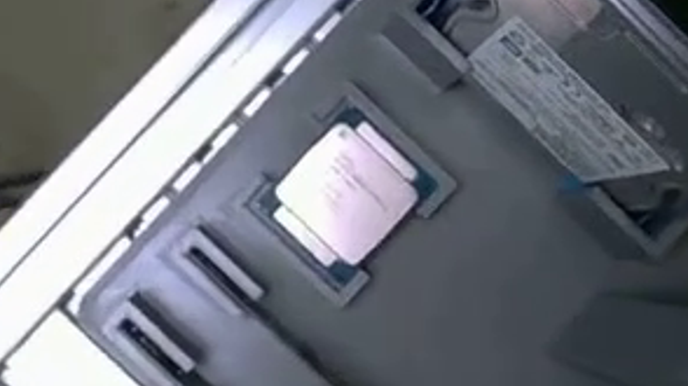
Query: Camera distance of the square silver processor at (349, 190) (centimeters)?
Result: 33.9
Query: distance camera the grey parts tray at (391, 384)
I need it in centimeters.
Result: 35.4
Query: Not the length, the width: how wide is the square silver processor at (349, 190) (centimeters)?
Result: 4.8
